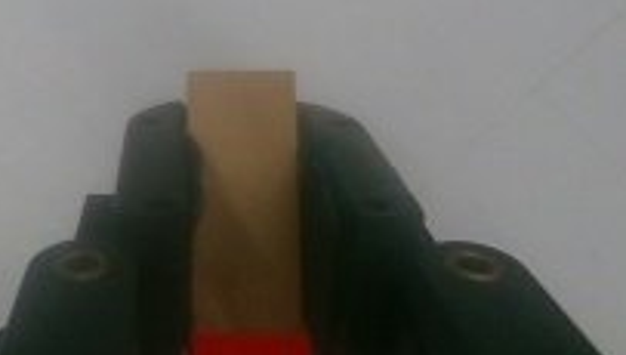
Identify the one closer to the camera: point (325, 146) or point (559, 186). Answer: point (325, 146)
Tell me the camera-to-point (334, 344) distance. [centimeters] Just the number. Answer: 8.5
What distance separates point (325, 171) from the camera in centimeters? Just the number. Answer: 9.1
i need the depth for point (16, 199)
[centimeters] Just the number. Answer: 19.2
